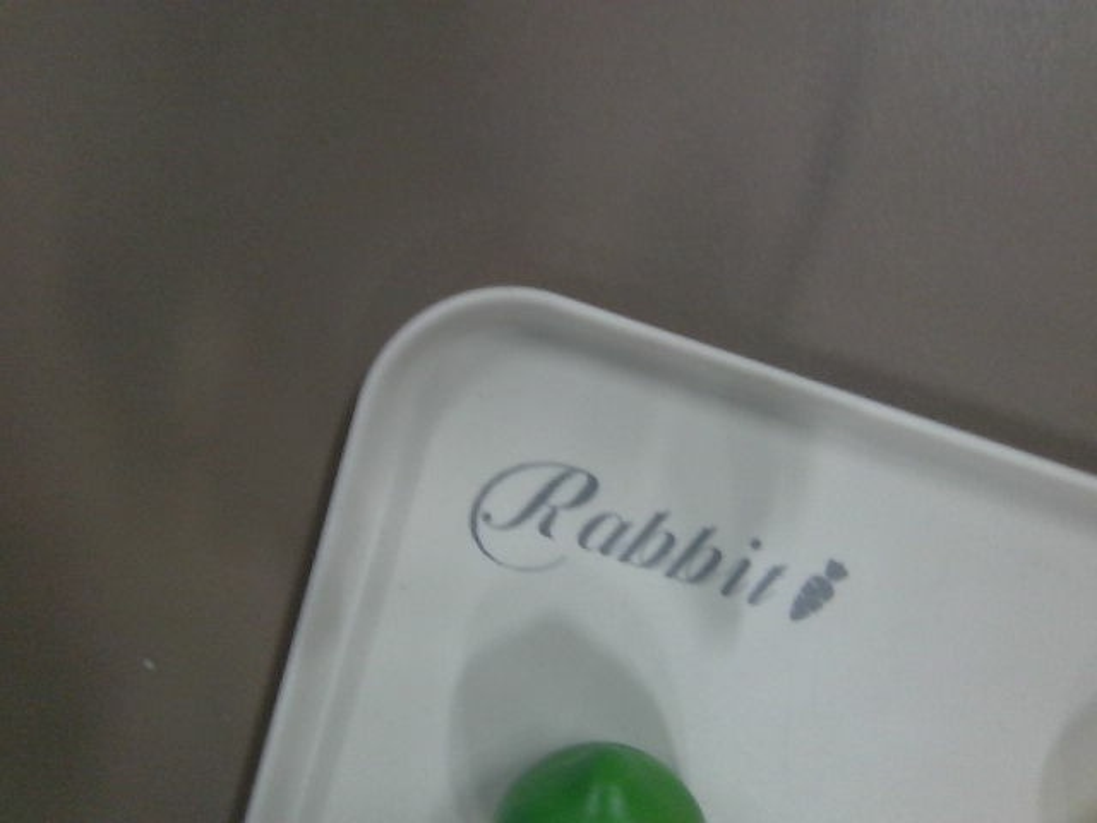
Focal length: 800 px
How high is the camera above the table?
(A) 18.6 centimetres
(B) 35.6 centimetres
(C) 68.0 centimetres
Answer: (A)
